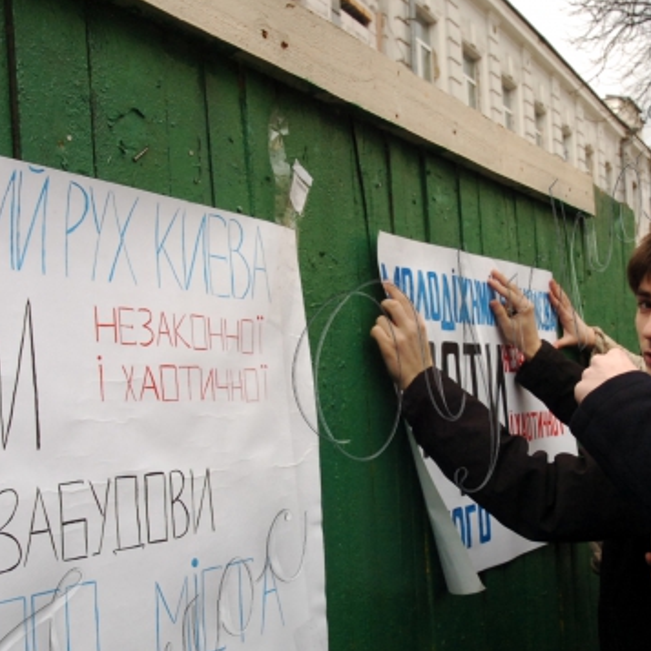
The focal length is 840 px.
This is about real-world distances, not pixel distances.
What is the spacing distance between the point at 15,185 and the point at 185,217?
1.01 ft

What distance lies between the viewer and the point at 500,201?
256 centimetres

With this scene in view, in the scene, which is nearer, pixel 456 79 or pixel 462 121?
pixel 462 121

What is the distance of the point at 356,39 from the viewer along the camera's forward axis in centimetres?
187

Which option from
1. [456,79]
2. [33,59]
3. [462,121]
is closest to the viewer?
[33,59]

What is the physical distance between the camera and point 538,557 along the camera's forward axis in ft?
8.30

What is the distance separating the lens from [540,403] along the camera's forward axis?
248 centimetres

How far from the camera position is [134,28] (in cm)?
139

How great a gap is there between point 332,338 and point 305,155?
14.5 inches

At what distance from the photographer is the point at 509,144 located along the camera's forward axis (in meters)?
2.60

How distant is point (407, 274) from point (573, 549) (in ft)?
4.52

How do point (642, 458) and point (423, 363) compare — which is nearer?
point (642, 458)

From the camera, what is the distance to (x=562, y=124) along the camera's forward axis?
53.2 feet

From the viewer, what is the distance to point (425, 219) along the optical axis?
213 centimetres

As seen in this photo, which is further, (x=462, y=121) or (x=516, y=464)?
(x=462, y=121)

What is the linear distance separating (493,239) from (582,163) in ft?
46.9

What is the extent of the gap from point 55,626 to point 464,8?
1344 cm

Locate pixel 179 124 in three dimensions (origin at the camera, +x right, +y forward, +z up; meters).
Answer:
(-0.24, 1.44, 0.33)

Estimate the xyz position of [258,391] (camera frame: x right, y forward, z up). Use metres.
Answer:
(-0.12, 1.46, -0.12)

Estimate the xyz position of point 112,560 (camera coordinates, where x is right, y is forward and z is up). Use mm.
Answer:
(-297, 1156, -328)

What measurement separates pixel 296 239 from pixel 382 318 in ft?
0.92

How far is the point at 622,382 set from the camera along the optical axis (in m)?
1.31

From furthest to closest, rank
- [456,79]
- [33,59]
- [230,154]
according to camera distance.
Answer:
[456,79] → [230,154] → [33,59]
